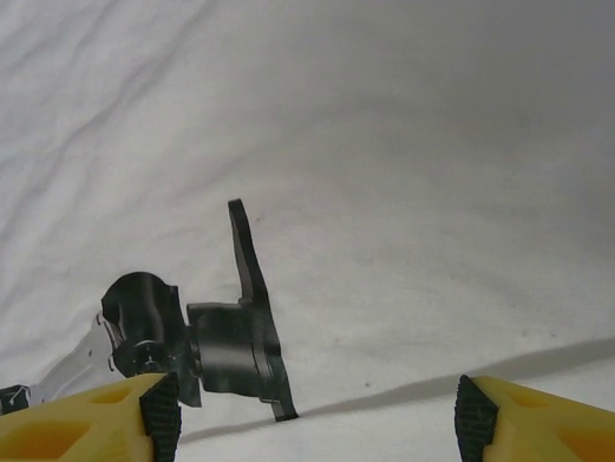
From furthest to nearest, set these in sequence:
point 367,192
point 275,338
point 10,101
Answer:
point 10,101 → point 275,338 → point 367,192

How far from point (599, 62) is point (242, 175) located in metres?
0.117

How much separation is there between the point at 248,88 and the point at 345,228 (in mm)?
63

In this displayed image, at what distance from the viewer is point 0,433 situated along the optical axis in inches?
2.64

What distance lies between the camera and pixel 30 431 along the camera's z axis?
0.231ft

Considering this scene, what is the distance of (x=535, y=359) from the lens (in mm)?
134

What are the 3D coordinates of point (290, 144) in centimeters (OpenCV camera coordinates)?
(-0.6, -3.0, 16.4)

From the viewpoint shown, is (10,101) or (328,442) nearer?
(328,442)

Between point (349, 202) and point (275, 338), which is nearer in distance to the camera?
point (349, 202)

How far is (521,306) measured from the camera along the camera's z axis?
0.440ft

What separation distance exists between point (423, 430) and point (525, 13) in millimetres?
130

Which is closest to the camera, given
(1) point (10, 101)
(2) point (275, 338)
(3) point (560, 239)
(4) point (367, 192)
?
(3) point (560, 239)

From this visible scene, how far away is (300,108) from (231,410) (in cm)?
12.4

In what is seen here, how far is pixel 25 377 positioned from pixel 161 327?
11.8 centimetres

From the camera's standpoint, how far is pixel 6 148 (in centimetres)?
24.5

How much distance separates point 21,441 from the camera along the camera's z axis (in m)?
0.069

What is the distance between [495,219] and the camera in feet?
0.442

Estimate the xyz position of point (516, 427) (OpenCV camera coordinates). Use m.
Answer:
(0.031, 0.029, 0.069)

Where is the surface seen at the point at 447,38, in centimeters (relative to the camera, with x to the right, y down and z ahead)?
(4.1, -5.7, 13.6)

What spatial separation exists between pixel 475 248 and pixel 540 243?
18 millimetres

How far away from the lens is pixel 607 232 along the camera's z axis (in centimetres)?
12.2

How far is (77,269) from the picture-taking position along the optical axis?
0.229 m

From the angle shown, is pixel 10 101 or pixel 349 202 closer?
pixel 349 202
